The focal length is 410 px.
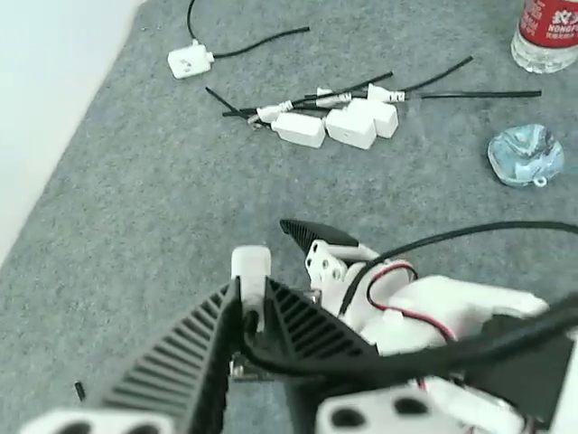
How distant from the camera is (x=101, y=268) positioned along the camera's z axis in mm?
512

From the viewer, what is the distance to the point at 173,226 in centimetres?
50.9

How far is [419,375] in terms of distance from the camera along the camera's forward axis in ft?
0.267

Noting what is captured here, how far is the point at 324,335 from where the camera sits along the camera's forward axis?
0.329 feet

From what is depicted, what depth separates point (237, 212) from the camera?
1.629ft

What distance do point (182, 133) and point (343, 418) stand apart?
515 millimetres

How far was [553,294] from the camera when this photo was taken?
0.383m

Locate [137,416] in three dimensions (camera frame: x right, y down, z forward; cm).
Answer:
(-2.5, 3.6, 7.3)

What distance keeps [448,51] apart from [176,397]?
530mm

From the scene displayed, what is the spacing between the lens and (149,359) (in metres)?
0.091

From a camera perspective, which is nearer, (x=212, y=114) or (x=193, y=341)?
(x=193, y=341)

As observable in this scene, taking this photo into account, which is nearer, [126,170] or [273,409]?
[273,409]

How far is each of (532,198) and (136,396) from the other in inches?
17.88

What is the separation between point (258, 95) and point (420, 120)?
0.680 feet

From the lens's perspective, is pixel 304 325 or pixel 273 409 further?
pixel 273 409

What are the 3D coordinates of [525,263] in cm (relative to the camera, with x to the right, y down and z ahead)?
(23.4, 4.8, 39.5)

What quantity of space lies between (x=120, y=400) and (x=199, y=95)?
0.526 metres

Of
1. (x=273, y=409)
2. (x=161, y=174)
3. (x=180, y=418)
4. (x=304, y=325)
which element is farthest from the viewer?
(x=161, y=174)

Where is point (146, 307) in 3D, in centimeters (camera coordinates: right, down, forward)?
(-15.7, 11.1, 48.4)

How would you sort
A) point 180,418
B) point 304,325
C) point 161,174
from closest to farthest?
1. point 180,418
2. point 304,325
3. point 161,174

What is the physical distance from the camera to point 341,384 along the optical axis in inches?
3.38

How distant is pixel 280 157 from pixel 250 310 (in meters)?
0.391

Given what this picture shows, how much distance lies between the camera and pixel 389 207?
457 millimetres
